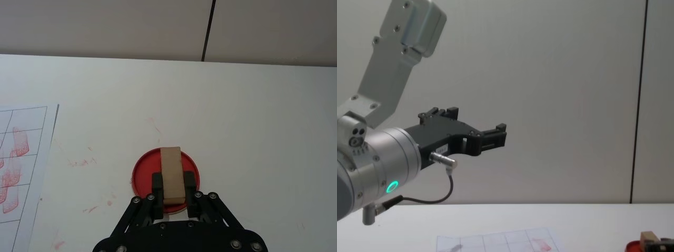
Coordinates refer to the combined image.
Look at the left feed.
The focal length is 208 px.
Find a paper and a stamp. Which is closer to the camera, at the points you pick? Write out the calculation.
Paper: at (27, 162), depth ≈ 21.6 cm
Stamp: at (173, 181), depth ≈ 17.3 cm
Compare the depths: 17.3 < 21.6
Answer: stamp
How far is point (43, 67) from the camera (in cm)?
29.5
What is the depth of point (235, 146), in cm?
24.4
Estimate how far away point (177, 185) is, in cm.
17.1
